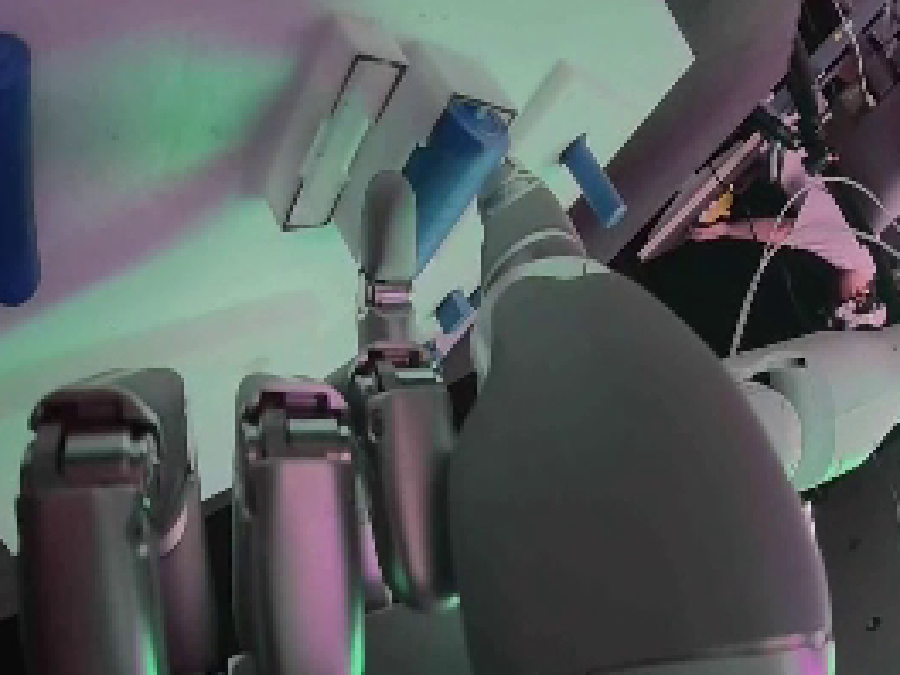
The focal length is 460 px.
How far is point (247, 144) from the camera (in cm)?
11.8
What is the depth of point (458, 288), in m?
0.31
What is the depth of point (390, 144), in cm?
13.6
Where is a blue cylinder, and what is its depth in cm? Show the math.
Location: (465, 144)
Opposite edges: (410, 156), (473, 203)
Size in the image = √((473 - 410)² + (203 - 156)²) = 79 px
Actual size ≈ 2.3 cm
Distance from the camera = focal length · actual size / size in the image = 460 · 2.3 / 79 = 13.4 cm
